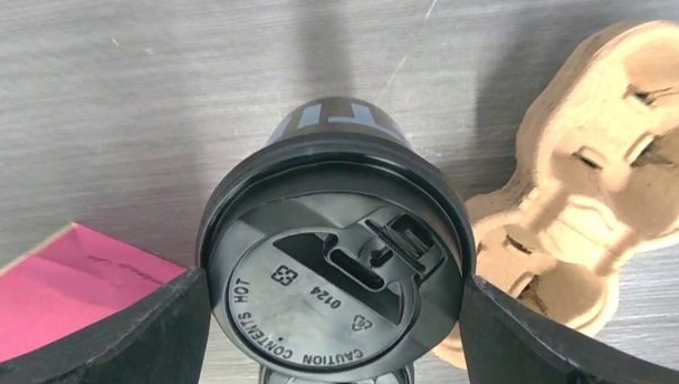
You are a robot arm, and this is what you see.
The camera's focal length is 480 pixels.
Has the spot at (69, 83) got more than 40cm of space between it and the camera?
No
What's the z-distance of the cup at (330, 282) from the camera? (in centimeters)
13.9cm
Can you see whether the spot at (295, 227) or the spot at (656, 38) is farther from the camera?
The spot at (656, 38)
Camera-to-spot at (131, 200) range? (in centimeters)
34.1cm
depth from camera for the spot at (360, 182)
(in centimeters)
13.0cm
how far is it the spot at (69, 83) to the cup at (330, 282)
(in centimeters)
26.4cm
